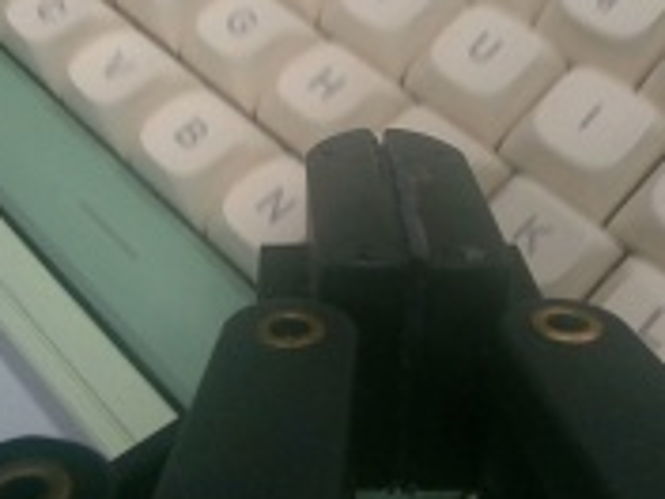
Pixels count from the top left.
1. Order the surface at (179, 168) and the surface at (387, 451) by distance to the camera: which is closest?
The surface at (387, 451).
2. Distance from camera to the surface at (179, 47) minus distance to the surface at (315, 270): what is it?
About 5.4 centimetres.
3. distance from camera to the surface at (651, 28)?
About 11.4 centimetres.
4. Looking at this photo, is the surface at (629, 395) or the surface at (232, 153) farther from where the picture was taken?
The surface at (232, 153).
